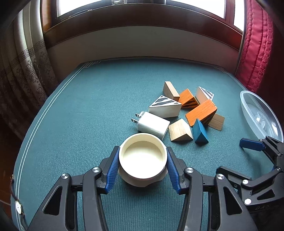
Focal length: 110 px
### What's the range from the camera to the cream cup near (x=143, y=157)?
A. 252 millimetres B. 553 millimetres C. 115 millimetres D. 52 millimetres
C

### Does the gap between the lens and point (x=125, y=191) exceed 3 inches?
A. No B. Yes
B

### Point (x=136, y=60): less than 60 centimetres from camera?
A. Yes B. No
A

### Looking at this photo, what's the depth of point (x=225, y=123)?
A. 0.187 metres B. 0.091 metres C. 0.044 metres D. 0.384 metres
A

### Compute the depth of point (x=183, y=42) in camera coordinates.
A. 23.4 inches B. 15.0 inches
B

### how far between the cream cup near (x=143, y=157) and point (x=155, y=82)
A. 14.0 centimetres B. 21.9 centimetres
B

